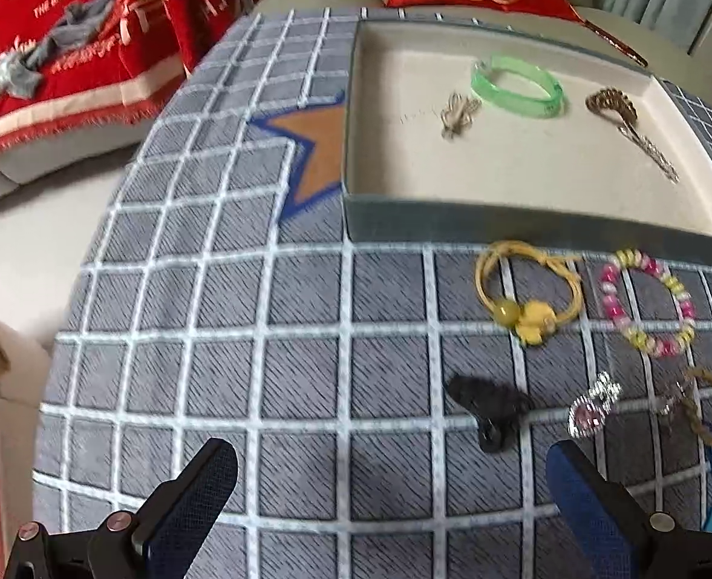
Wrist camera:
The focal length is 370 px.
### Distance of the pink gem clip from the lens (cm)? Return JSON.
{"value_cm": 13.7}

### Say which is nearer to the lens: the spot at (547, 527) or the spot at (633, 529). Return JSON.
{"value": "spot at (633, 529)"}

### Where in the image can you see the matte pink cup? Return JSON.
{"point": null}

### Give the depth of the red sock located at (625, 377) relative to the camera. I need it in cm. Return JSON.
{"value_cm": null}

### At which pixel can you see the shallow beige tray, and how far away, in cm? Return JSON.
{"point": [544, 218], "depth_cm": 15.6}

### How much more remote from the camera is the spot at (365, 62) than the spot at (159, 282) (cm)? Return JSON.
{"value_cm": 7.5}

